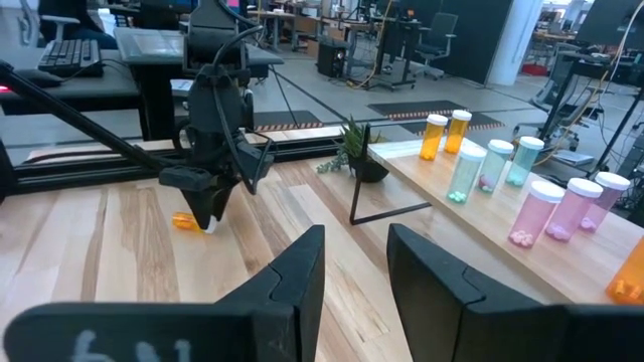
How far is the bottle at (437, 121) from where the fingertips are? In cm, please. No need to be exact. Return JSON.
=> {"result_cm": 38}
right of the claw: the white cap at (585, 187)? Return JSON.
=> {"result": true}
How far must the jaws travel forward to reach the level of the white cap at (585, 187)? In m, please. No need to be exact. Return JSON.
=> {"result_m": 0.18}
